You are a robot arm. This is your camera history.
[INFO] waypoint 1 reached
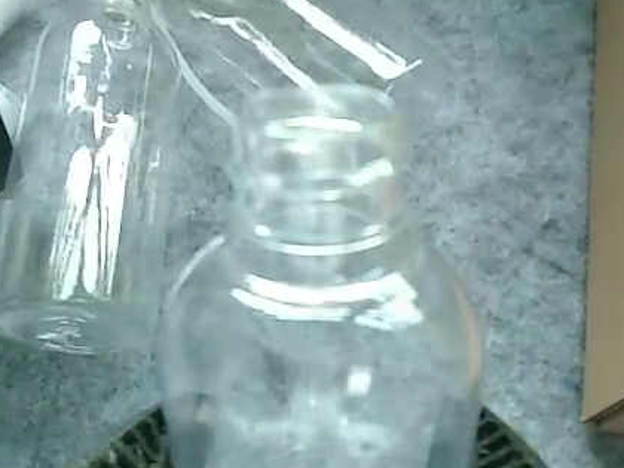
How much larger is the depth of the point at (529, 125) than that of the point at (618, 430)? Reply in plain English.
Depth-wise, the point at (529, 125) exceeds the point at (618, 430) by 48 millimeters.
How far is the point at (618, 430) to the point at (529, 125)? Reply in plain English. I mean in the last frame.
The distance separating the point at (618, 430) and the point at (529, 125) is roughly 94 millimeters.
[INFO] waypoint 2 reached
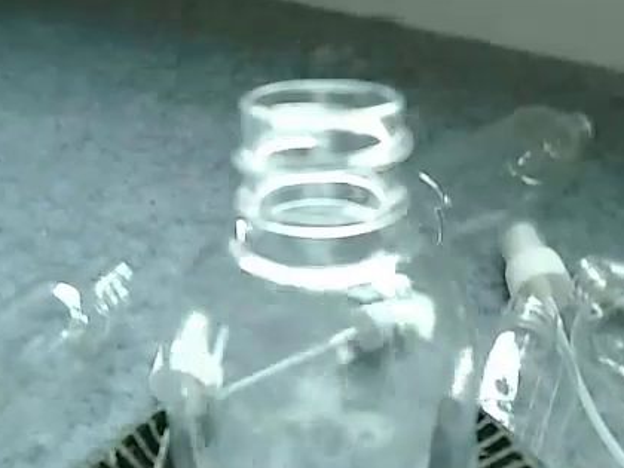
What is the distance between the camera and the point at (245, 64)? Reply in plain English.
The point at (245, 64) lies at roughly 444 millimeters from the camera.
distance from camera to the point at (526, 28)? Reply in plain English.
The z-distance from the camera to the point at (526, 28) is 441 millimeters.
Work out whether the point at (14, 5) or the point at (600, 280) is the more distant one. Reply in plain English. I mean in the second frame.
Depth comparison of the point at (14, 5) and the point at (600, 280): the farther is the point at (14, 5).
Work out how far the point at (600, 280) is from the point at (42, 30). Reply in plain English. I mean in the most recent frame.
The point at (600, 280) and the point at (42, 30) are 416 millimeters apart.
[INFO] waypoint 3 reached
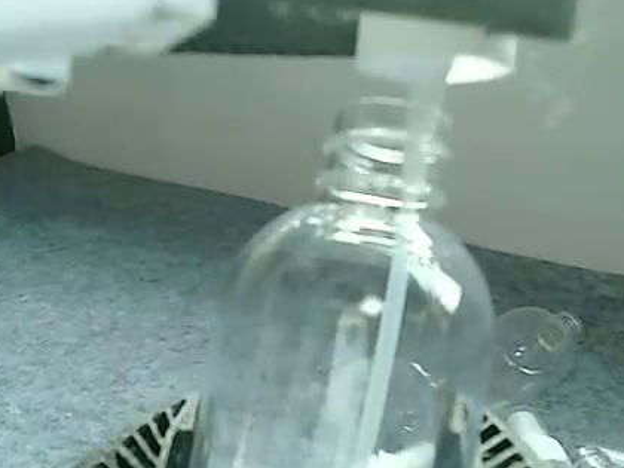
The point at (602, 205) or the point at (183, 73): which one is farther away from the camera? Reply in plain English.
Depth comparison of the point at (602, 205) and the point at (183, 73): the farther is the point at (183, 73).
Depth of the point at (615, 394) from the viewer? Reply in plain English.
The depth of the point at (615, 394) is 336 millimeters.
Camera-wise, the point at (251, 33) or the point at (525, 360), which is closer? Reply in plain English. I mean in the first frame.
The point at (251, 33) and the point at (525, 360) differ in depth, and the closer of them is the point at (525, 360).
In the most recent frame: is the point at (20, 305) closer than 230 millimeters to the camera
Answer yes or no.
No
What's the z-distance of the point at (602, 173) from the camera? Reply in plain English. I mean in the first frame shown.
The point at (602, 173) is at a depth of 190 millimeters.
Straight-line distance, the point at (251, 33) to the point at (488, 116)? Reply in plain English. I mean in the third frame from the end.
The 3D distance between the point at (251, 33) and the point at (488, 116) comes to 82 millimeters.
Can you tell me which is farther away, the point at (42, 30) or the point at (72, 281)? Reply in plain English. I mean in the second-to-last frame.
Of the point at (42, 30) and the point at (72, 281), the one farther from the camera is the point at (42, 30).
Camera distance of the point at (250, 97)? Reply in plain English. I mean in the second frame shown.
The z-distance from the camera to the point at (250, 97) is 410 millimeters.
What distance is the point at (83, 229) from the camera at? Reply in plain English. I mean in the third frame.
The image puts the point at (83, 229) at a depth of 540 millimeters.
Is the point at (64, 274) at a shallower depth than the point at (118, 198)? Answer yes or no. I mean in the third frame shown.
Yes
